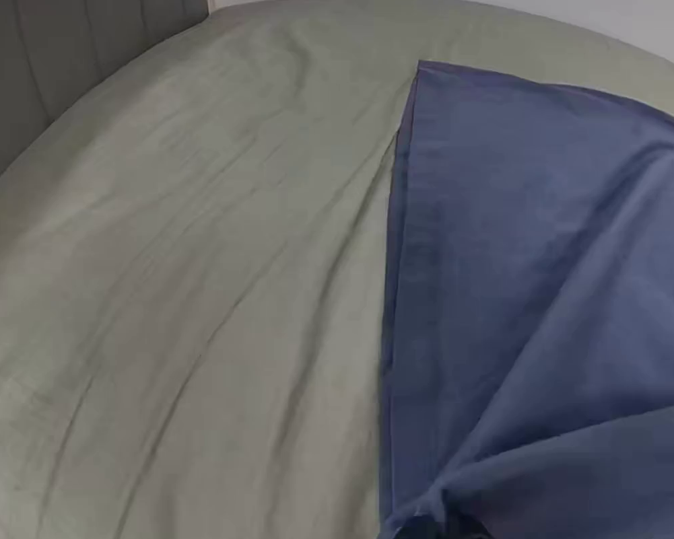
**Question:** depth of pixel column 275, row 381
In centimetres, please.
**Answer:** Around 16.4 centimetres

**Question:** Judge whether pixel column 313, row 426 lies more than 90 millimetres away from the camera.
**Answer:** Yes

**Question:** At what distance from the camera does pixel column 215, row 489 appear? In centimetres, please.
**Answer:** Around 13.4 centimetres

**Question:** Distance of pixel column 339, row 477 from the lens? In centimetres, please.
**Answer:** Around 13.3 centimetres

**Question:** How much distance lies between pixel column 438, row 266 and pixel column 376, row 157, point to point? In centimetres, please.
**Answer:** Around 11.1 centimetres

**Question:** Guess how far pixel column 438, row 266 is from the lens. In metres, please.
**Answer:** Around 0.198 metres

